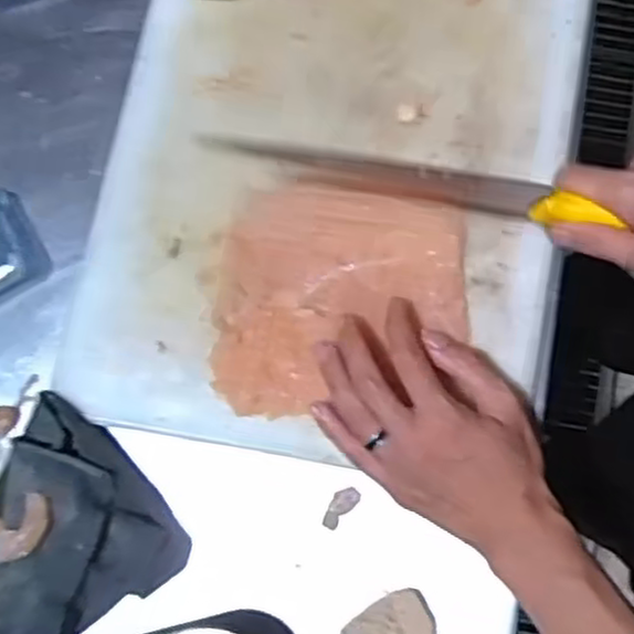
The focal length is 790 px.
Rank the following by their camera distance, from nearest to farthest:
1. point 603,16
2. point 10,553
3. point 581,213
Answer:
1. point 581,213
2. point 10,553
3. point 603,16

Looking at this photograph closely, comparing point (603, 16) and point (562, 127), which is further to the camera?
point (603, 16)

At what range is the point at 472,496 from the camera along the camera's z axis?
0.440 m

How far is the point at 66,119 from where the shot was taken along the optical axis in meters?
0.561

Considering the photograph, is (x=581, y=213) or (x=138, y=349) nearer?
(x=581, y=213)

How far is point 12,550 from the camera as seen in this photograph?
19.00 inches

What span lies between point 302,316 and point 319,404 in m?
0.062

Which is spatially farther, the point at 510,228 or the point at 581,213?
the point at 510,228

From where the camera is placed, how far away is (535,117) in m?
0.517

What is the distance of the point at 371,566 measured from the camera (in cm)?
49.6

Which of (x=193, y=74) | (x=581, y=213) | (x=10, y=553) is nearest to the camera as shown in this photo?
(x=581, y=213)

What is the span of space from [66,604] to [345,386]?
0.669 feet

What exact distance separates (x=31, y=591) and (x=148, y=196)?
0.249m

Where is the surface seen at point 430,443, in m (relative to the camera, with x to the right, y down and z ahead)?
(0.064, 0.071, 0.440)

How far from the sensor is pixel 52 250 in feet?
1.792

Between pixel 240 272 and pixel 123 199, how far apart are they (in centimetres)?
9.4

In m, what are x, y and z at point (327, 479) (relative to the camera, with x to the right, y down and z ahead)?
(0.008, 0.102, 0.499)

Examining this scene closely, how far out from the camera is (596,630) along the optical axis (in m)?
0.381

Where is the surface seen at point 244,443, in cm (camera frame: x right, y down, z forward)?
(-4.4, 7.9, 50.4)

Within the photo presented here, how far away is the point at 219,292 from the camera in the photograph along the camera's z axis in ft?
1.681

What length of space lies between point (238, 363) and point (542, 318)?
0.644 ft

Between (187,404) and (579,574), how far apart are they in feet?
0.839

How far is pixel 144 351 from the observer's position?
20.32 inches
